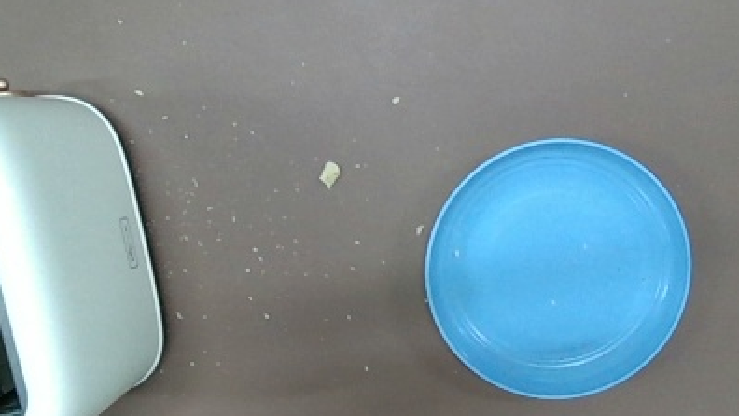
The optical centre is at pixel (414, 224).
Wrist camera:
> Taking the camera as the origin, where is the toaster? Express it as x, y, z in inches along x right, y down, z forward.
(-9.0, -0.8, 15.7)
